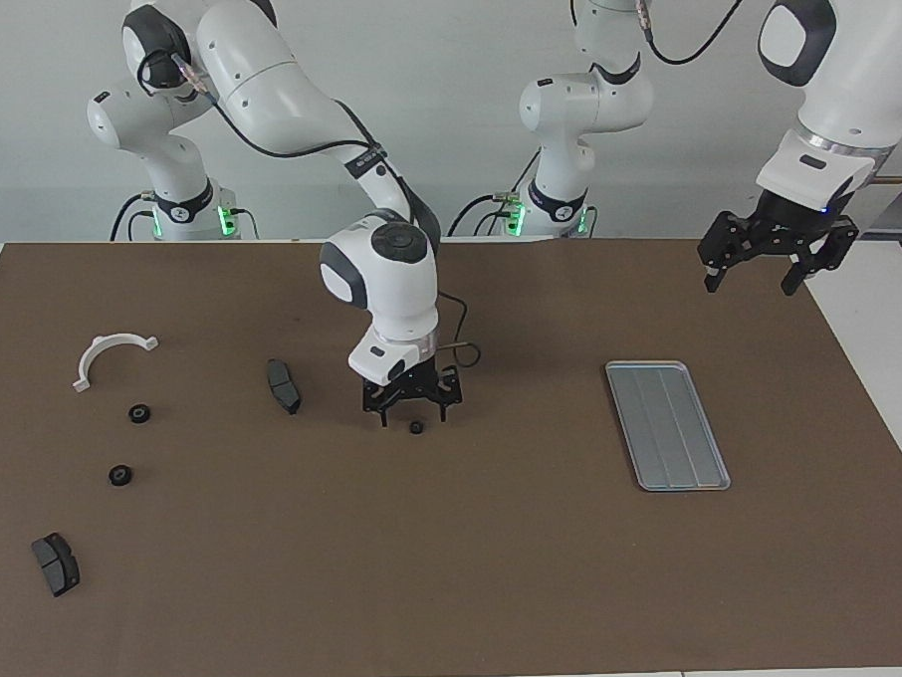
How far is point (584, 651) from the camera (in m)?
0.802
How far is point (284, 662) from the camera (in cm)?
79.0
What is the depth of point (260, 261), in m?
1.209
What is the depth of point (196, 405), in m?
1.014
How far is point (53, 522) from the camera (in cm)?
89.1
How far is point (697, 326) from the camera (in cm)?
113.2
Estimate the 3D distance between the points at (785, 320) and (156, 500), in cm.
115.2
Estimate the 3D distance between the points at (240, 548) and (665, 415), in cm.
70.9
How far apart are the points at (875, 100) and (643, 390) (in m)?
0.587
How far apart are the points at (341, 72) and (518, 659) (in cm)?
143.3
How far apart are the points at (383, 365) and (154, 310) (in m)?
0.552
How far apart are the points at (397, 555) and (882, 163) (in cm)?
70.7
